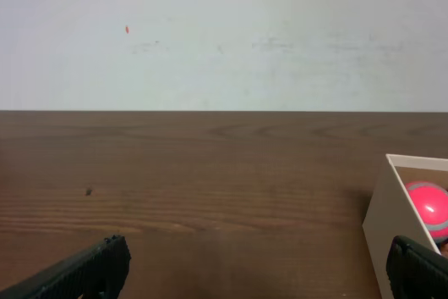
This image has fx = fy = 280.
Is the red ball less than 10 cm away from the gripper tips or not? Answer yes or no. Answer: No.
